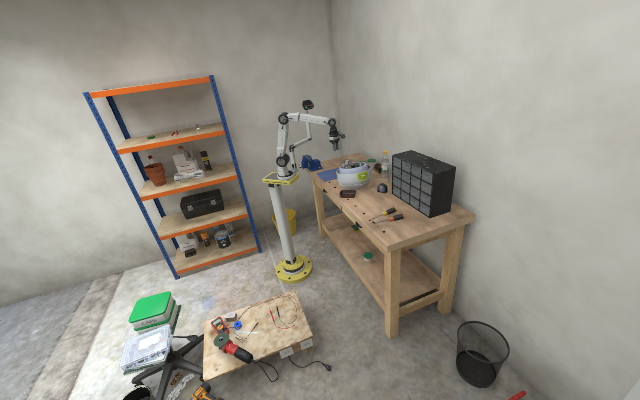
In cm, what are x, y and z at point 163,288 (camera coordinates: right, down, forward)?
(-154.8, 87.6, 263.6)

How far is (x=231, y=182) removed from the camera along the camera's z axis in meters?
2.978

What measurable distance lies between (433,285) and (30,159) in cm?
348.1

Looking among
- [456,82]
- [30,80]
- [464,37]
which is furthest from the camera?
[30,80]

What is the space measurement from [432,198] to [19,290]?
393.7 centimetres

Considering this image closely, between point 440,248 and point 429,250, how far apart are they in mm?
145

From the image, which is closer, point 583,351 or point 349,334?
point 583,351

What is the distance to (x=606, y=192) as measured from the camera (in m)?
1.004

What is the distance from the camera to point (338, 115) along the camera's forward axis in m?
3.101

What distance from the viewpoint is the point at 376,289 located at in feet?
6.554

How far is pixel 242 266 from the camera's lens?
279.1cm

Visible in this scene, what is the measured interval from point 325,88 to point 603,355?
2.846 m

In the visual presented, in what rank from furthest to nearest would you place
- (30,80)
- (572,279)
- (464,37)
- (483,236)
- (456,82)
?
(30,80), (483,236), (456,82), (464,37), (572,279)

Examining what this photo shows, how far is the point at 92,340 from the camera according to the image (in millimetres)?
2195

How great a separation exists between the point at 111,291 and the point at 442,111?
3386mm

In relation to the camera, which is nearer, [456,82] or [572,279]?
[572,279]

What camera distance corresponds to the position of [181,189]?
2.391m

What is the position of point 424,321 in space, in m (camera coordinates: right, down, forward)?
(0.781, 0.908, 1.990)

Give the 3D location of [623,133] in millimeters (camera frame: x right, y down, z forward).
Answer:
(1047, -229, 919)

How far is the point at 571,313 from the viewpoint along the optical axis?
48.80 inches

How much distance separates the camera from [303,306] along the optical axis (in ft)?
7.358

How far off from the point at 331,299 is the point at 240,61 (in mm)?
2347

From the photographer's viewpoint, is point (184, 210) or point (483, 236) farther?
point (184, 210)
